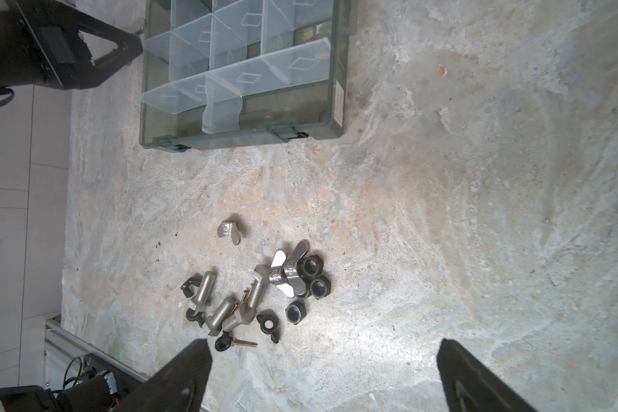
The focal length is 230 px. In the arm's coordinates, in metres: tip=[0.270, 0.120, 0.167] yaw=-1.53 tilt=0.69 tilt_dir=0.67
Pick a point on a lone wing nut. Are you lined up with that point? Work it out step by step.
Lone wing nut: pixel (229, 229)
Where the gripper would land if lowered straight down: (388, 283)
Offset right in the image ≈ -0.199 m
Offset up in the image ≈ 0.053 m
Image right, in the arm's axes = (cos(yaw), sin(yaw)) = (cos(-1.53), sin(-1.53)) = (0.041, -0.999)
Image up, in the arm's axes = (-sin(yaw), cos(yaw)) = (0.999, 0.041)
Move = offset right · image right + offset up · image up = -0.199 · (0.041, -0.999) + 0.053 · (0.999, 0.041) = (0.045, 0.201) m
New position = tip + move = (0.270, 0.120) + (0.045, 0.201) = (0.315, 0.321) m
Distance to move = √(0.045² + 0.201²) = 0.206 m
Lined up (within 0.02 m)? 0.206 ≥ 0.02, so no
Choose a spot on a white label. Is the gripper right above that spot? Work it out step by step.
White label: pixel (338, 102)
Where the gripper would land if lowered straight down: (388, 283)
Offset right in the image ≈ -0.037 m
Offset up in the image ≈ 0.166 m
Image right, in the arm's axes = (cos(yaw), sin(yaw)) = (cos(-1.53), sin(-1.53)) = (0.041, -0.999)
Image up, in the arm's axes = (-sin(yaw), cos(yaw)) = (0.999, 0.041)
Move = offset right · image right + offset up · image up = -0.037 · (0.041, -0.999) + 0.166 · (0.999, 0.041) = (0.164, 0.044) m
New position = tip + move = (0.270, 0.120) + (0.164, 0.044) = (0.434, 0.164) m
Distance to move = √(0.164² + 0.044²) = 0.170 m
Lined up (within 0.02 m)? 0.170 ≥ 0.02, so no
